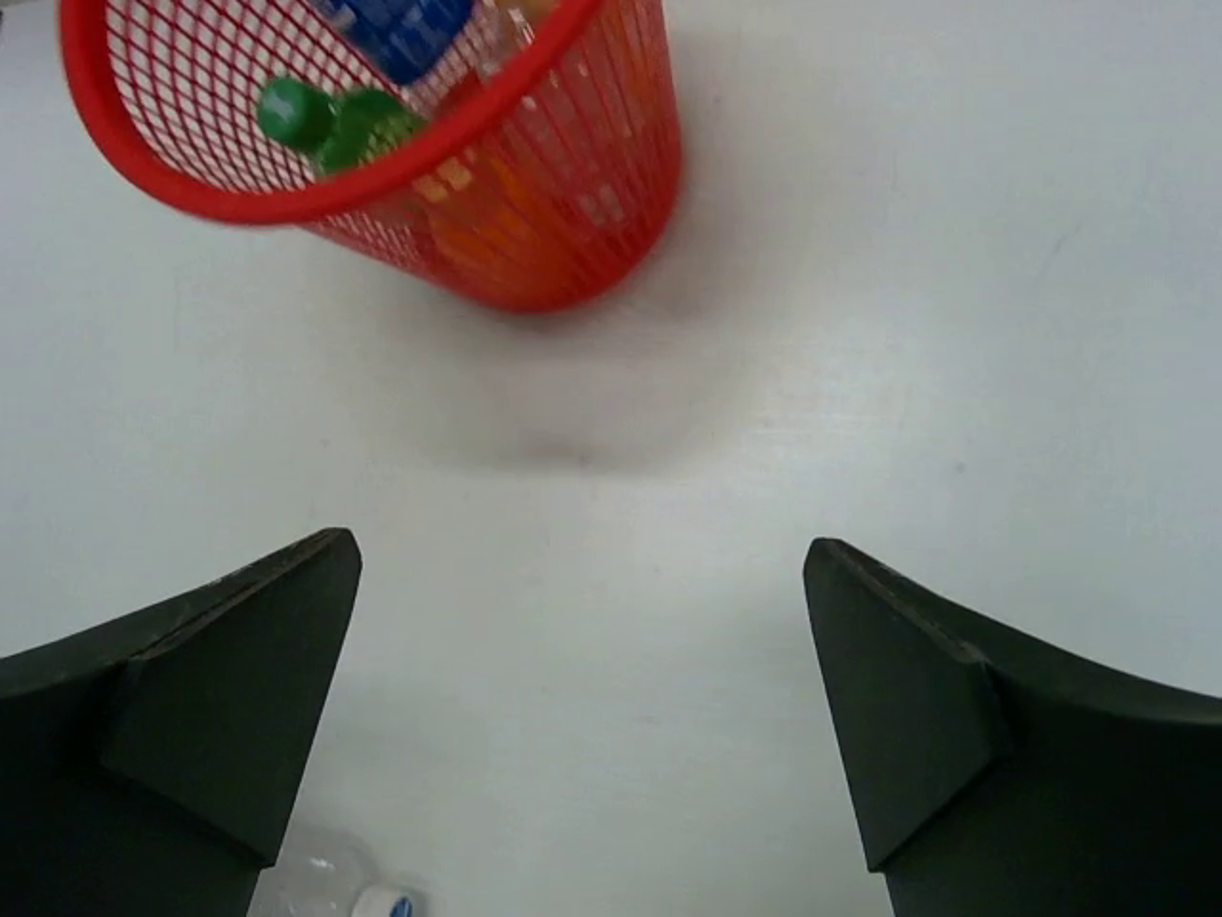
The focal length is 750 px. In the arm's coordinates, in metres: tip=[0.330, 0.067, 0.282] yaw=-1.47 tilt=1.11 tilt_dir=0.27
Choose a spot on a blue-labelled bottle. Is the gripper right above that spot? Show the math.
Blue-labelled bottle: pixel (401, 37)
Going straight down, the gripper lands at: (759, 596)
Error right in the picture: about -0.144 m
Error up in the picture: about 0.264 m
Picture right, in the arm's axes = (cos(yaw), sin(yaw)) = (cos(-1.47), sin(-1.47)) = (0.101, -0.995)
Picture up, in the arm's axes = (-sin(yaw), cos(yaw)) = (0.995, 0.101)
Move = error right * picture right + error up * picture up = -0.144 * (0.101, -0.995) + 0.264 * (0.995, 0.101) = (0.248, 0.170) m
New position = tip + move = (0.330, 0.067) + (0.248, 0.170) = (0.578, 0.237) m
Distance to move = sqrt(0.248^2 + 0.170^2) = 0.301 m
Lined up (within 0.02 m)? 0.301 >= 0.02, so no
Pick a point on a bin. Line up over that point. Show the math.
Bin: pixel (569, 128)
Going straight down, the gripper lands at: (759, 596)
Error right in the picture: about -0.045 m
Error up in the picture: about 0.174 m
Picture right, in the arm's axes = (cos(yaw), sin(yaw)) = (cos(-1.47), sin(-1.47)) = (0.101, -0.995)
Picture up, in the arm's axes = (-sin(yaw), cos(yaw)) = (0.995, 0.101)
Move = error right * picture right + error up * picture up = -0.045 * (0.101, -0.995) + 0.174 * (0.995, 0.101) = (0.169, 0.062) m
New position = tip + move = (0.330, 0.067) + (0.169, 0.062) = (0.499, 0.129) m
Distance to move = sqrt(0.169^2 + 0.062^2) = 0.180 m
Lined up before the move (within 0.02 m)? 0.180 >= 0.02, so no
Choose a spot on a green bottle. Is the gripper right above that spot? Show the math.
Green bottle: pixel (350, 128)
Going straight down, the gripper lands at: (759, 596)
Error right in the picture: about -0.185 m
Error up in the picture: about 0.235 m
Picture right, in the arm's axes = (cos(yaw), sin(yaw)) = (cos(-1.47), sin(-1.47)) = (0.101, -0.995)
Picture up, in the arm's axes = (-sin(yaw), cos(yaw)) = (0.995, 0.101)
Move = error right * picture right + error up * picture up = -0.185 * (0.101, -0.995) + 0.235 * (0.995, 0.101) = (0.215, 0.208) m
New position = tip + move = (0.330, 0.067) + (0.215, 0.208) = (0.545, 0.275) m
Distance to move = sqrt(0.215^2 + 0.208^2) = 0.299 m
Lined up (within 0.02 m)? 0.299 >= 0.02, so no
